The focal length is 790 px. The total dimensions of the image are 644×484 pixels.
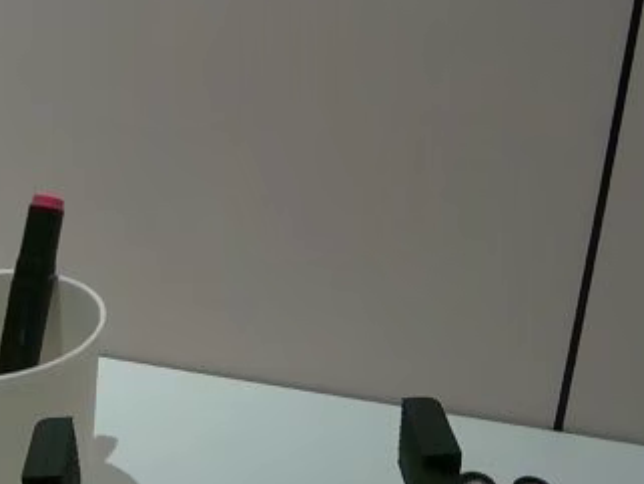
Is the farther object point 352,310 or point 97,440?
point 352,310

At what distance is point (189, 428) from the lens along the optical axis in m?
0.423

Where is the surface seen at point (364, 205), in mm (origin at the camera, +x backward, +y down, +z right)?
(-415, -19, 21)

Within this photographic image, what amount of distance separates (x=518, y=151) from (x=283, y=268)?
0.448 ft

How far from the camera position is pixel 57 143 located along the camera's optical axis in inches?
16.99

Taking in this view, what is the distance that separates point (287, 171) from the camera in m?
0.415

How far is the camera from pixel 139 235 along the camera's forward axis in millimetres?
445

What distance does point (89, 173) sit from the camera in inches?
17.14

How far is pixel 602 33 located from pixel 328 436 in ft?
0.784

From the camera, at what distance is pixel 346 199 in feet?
1.364

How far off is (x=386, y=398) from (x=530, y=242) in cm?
12.2

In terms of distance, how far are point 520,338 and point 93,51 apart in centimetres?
27.1

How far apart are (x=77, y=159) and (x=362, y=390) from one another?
0.208 m

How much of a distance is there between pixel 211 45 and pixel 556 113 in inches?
6.66

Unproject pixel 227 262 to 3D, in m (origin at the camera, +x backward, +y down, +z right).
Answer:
(-0.442, 0.011, -0.053)

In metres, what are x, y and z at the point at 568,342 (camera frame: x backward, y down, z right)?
(-0.425, 0.051, 0.125)

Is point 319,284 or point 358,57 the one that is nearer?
point 358,57

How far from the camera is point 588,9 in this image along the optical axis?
0.358 m

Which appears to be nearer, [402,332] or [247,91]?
[247,91]

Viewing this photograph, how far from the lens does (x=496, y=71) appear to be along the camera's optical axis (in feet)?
1.235

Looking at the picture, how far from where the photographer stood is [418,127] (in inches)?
15.49
